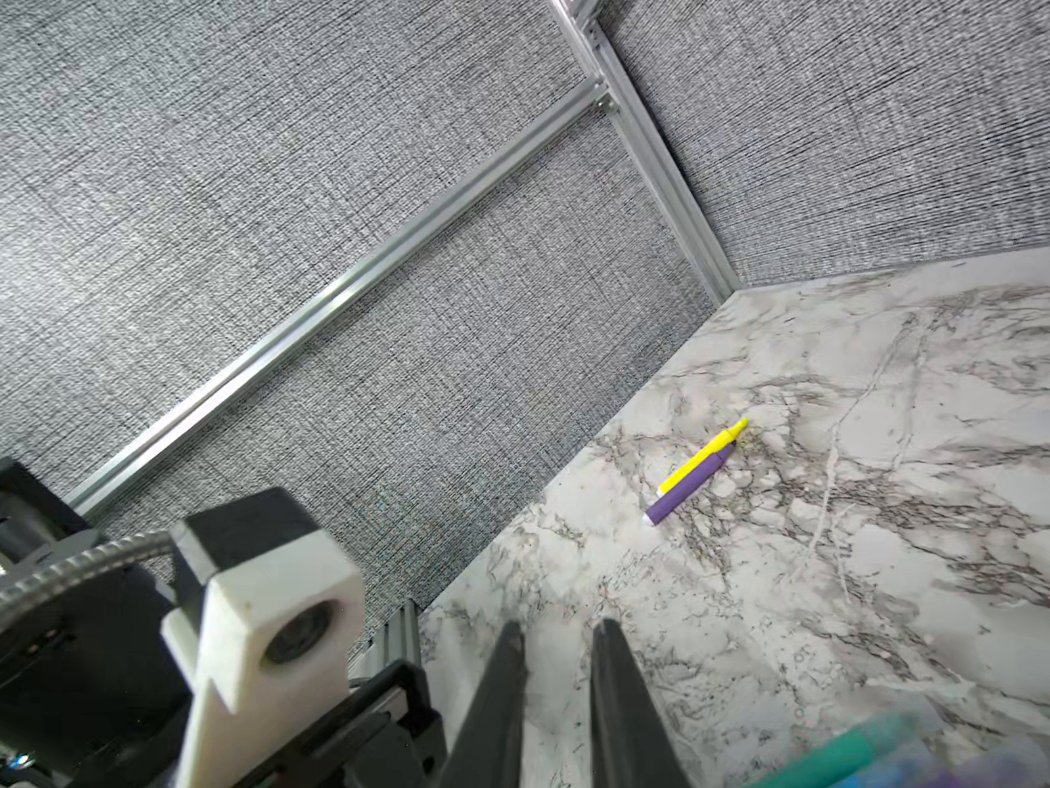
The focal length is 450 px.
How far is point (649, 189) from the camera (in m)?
0.79
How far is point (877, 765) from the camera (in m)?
0.22
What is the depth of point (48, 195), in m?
0.52
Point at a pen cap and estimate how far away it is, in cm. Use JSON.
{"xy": [908, 720], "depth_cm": 22.8}
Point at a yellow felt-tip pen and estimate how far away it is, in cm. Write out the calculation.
Position in the image: (728, 435)
Edges: (658, 489), (748, 420)
Apparent size = √((748 − 658)² + (489 − 420)²) = 113 px
Actual size ≈ 11.8 cm
Distance from the camera = focal length × actual size ÷ apparent size = 450 × 11.8 ÷ 113 = 47.0 cm
